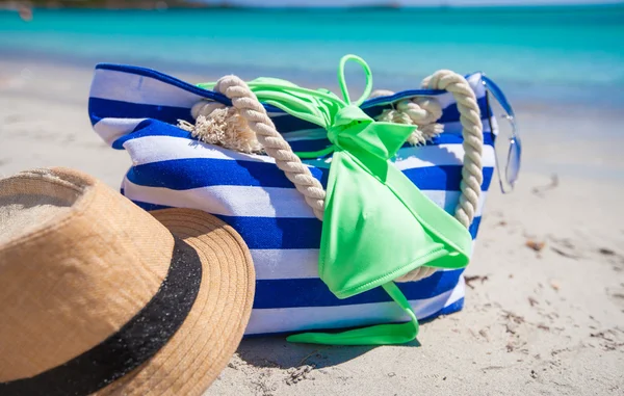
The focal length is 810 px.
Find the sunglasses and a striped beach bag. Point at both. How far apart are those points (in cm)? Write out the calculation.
Sunglasses: at (511, 141), depth ≈ 101.5 cm
Striped beach bag: at (279, 201), depth ≈ 83.6 cm
Gap across the image ≈ 29.4 cm
Depth gap = 101.5 − 83.6 = 17.9 cm
Straight-line distance = √(gap across the image² + depth gap²) = √(29.4² + 17.9²) = 34.4 cm
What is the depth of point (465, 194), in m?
0.913
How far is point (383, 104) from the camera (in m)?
0.939
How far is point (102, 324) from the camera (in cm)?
67.7
